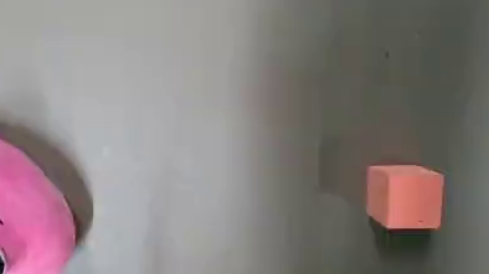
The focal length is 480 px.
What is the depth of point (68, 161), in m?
0.583
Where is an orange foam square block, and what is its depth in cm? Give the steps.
Position in the image: (403, 192)
Edges: (405, 165), (405, 228)
Span in the image = 228 − 165 = 63 px
Actual span ≈ 7.1 cm
Depth = focal length × actual span / span in the image = 480 × 7.1 / 63 = 54.1 cm
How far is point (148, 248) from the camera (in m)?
0.601
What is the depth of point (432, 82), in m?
0.566
